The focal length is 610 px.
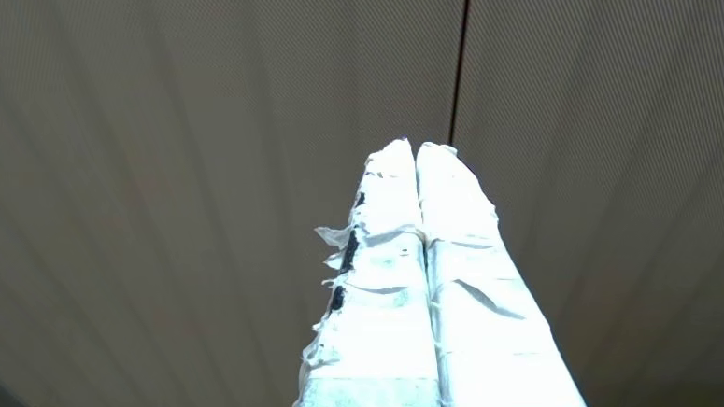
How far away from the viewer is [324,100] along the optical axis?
0.304 m

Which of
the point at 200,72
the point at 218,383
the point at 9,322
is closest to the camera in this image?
the point at 200,72

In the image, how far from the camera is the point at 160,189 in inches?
14.30

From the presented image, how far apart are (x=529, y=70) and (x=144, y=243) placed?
271 mm

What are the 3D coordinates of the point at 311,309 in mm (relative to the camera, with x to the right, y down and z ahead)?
(-39, 82, 468)

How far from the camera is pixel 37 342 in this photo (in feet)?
1.747

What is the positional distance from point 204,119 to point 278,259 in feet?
0.434

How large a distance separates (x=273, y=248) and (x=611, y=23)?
9.70 inches

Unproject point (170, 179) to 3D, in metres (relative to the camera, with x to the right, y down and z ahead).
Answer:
(-0.113, -0.014, 0.357)

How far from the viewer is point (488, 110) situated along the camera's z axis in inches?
12.04

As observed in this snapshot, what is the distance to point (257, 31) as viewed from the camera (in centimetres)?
27.4

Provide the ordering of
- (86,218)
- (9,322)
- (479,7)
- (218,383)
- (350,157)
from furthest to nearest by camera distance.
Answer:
(218,383)
(9,322)
(86,218)
(350,157)
(479,7)

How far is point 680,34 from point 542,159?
0.303 feet

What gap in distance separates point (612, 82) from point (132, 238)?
30.7 centimetres

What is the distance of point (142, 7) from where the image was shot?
267 millimetres

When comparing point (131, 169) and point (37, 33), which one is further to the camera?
point (131, 169)

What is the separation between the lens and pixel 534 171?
0.339m

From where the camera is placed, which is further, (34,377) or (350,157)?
(34,377)

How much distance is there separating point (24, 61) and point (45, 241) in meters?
0.160

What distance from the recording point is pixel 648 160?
32.9cm

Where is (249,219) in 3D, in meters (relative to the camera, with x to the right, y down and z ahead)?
(-0.070, 0.011, 0.382)

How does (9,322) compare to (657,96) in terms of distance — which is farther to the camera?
(9,322)

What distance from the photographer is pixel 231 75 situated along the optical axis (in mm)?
294
